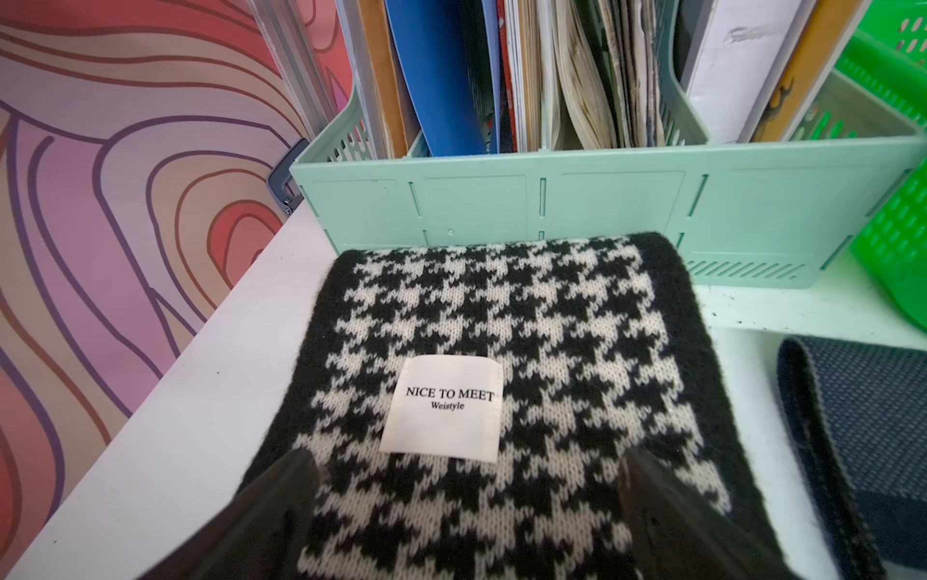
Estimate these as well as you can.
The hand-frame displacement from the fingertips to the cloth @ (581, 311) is 2in to the right, 0in up and 3in forward.
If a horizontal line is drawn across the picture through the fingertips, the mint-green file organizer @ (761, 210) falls above it.
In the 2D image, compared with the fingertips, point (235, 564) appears lower.
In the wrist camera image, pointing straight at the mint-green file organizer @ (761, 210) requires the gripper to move up.
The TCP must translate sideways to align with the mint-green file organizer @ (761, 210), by 6in to the right.
